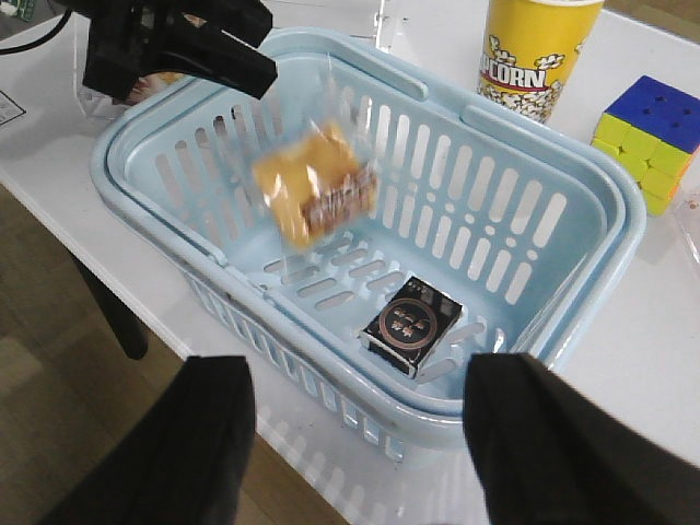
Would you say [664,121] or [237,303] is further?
[664,121]

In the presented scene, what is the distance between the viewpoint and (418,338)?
1.439ft

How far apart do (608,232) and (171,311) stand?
36.6 cm

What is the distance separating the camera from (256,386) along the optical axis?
1.477 feet

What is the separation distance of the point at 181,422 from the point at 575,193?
335 millimetres

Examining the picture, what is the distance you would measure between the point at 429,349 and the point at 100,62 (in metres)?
0.30

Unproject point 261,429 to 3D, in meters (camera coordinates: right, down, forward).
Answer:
(-0.067, 0.142, 0.429)

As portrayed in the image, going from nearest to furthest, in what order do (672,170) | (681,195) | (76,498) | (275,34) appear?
(76,498) → (275,34) → (672,170) → (681,195)

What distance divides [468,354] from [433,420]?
227 mm

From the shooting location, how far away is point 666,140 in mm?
503

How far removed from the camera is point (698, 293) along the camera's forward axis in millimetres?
511

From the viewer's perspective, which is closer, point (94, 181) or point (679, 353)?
point (94, 181)

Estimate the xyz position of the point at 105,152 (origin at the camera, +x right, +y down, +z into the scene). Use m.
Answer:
(-0.156, -0.063, 0.351)

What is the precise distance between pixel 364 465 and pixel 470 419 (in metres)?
0.33

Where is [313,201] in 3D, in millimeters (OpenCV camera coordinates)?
(-25, -36, 402)

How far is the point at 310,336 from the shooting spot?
273mm

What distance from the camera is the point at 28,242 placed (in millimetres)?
1503

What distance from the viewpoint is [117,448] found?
82mm

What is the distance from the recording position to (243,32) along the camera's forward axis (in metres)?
0.34

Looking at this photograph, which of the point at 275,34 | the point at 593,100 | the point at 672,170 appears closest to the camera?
the point at 275,34

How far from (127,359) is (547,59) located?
1.13m

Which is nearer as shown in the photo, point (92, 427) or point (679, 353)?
point (679, 353)

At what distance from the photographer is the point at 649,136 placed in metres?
0.51
